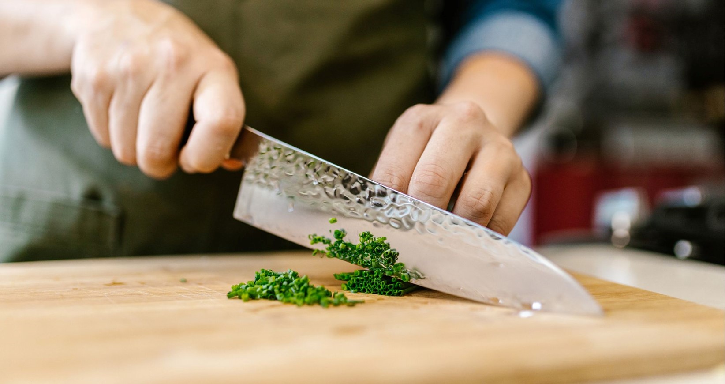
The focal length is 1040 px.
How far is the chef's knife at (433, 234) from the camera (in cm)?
44.7
